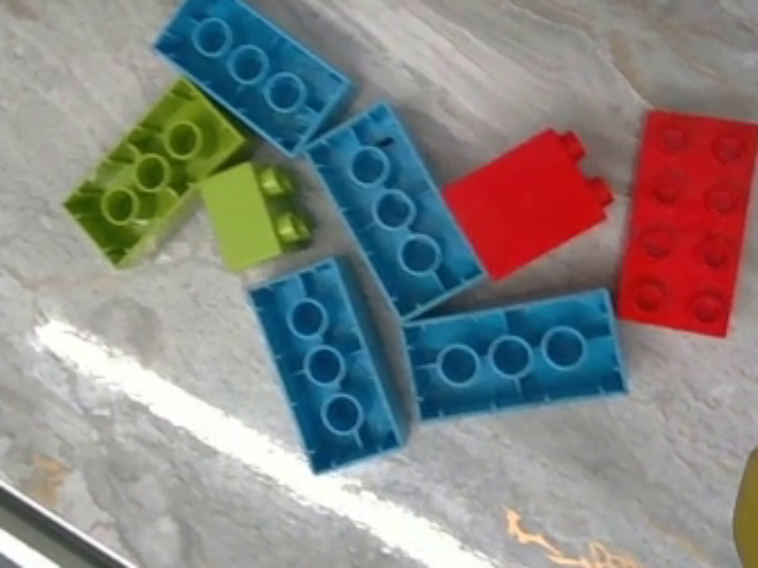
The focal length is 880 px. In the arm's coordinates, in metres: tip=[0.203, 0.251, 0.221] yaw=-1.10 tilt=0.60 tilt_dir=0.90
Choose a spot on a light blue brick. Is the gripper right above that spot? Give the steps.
Light blue brick: at (371, 167)
Going straight down, the gripper lands at: (469, 328)
Offset right in the image ≈ -0.029 m
Offset up in the image ≈ 0.052 m
Image right, in the arm's axes = (cos(yaw), sin(yaw)) = (cos(-1.10), sin(-1.10)) = (0.454, -0.891)
Image up, in the arm's axes = (-sin(yaw), cos(yaw)) = (0.891, 0.454)
Move = offset right * image right + offset up * image up = -0.029 * (0.454, -0.891) + 0.052 * (0.891, 0.454) = (0.033, 0.049) m
Goal = tip + move = (0.203, 0.251) + (0.033, 0.049) = (0.236, 0.300) m
Distance to move = sqrt(0.033^2 + 0.049^2) = 0.059 m
Lined up (within 0.02 m)? 0.059 >= 0.02, so no
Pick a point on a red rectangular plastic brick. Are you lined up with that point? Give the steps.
Red rectangular plastic brick: at (695, 161)
Going straight down, the gripper lands at: (469, 328)
Offset right in the image ≈ 0.069 m
Offset up in the image ≈ 0.049 m
Image right, in the arm's axes = (cos(yaw), sin(yaw)) = (cos(-1.10), sin(-1.10)) = (0.454, -0.891)
Image up, in the arm's axes = (-sin(yaw), cos(yaw)) = (0.891, 0.454)
Move = offset right * image right + offset up * image up = 0.069 * (0.454, -0.891) + 0.049 * (0.891, 0.454) = (0.075, -0.039) m
Goal = tip + move = (0.203, 0.251) + (0.075, -0.039) = (0.278, 0.212) m
Distance to move = sqrt(0.075^2 + (-0.039)^2) = 0.085 m
Lined up (within 0.02 m)? 0.085 >= 0.02, so no
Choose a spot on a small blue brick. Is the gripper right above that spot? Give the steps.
Small blue brick: at (285, 93)
Going straight down, the gripper lands at: (469, 328)
Offset right in the image ≈ -0.057 m
Offset up in the image ≈ 0.077 m
Image right, in the arm's axes = (cos(yaw), sin(yaw)) = (cos(-1.10), sin(-1.10)) = (0.454, -0.891)
Image up, in the arm's axes = (-sin(yaw), cos(yaw)) = (0.891, 0.454)
Move = offset right * image right + offset up * image up = -0.057 * (0.454, -0.891) + 0.077 * (0.891, 0.454) = (0.043, 0.086) m
Goal = tip + move = (0.203, 0.251) + (0.043, 0.086) = (0.246, 0.337) m
Distance to move = sqrt(0.043^2 + 0.086^2) = 0.096 m
Lined up (within 0.02 m)? 0.096 >= 0.02, so no
